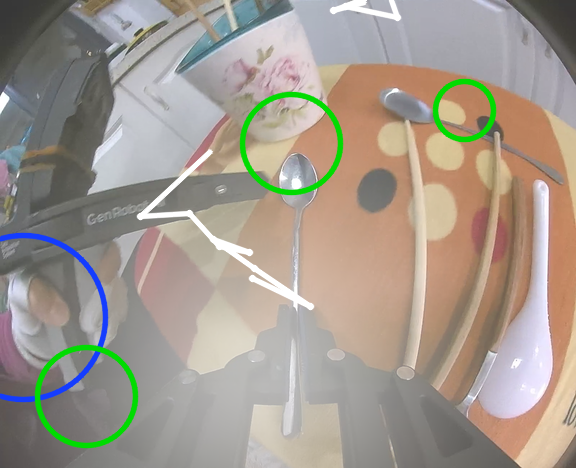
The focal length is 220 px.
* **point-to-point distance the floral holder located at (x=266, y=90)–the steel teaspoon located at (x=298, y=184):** 8.0 cm.
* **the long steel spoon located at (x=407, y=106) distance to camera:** 13.2 cm.
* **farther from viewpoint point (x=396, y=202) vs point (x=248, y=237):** Point (x=248, y=237).
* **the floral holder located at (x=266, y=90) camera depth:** 13.4 cm.
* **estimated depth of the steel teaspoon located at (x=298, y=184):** 15.2 cm.
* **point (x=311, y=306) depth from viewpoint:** 11.6 cm.
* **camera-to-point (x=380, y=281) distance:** 11.0 cm.
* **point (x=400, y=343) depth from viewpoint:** 9.4 cm.
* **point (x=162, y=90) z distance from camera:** 41.0 cm.
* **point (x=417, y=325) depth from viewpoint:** 9.0 cm.
